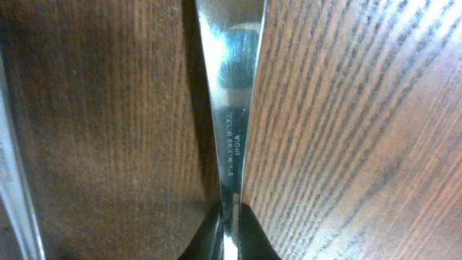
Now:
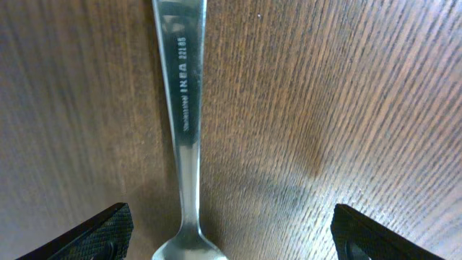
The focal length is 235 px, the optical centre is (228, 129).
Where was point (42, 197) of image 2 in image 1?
out of view
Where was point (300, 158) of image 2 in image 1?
[155, 207]
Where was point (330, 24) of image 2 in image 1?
[146, 82]
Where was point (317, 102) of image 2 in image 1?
[155, 154]
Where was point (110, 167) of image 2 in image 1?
out of view
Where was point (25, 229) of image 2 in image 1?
out of view
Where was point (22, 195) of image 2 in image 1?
out of view
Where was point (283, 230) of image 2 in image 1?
out of view
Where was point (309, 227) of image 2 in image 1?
out of view
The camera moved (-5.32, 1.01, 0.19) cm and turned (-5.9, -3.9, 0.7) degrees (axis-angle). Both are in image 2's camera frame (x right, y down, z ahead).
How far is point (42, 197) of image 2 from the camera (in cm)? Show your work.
Match in image 1: out of view, so can't triangulate
Depth by eye ≈ 11.8 cm
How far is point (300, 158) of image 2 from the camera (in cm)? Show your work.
Match in image 1: (155, 207)
Lens distortion: small
With the camera's turn undone = (155, 207) rotated by (5.9, 3.9, -0.7) degrees = (175, 181)
Shift in x = 175 - 300 = -125 px
Pixels from centre = 175 - 228 = -53 px
Depth = (focal length * move right - pixels from centre * move ahead) / shift = (235 * (-5.32) - (-53) * 0.19) / (-125) = (-1250.2 - (-10.07)) / (-125) = -1240.13 / (-125) = 9.9 cm
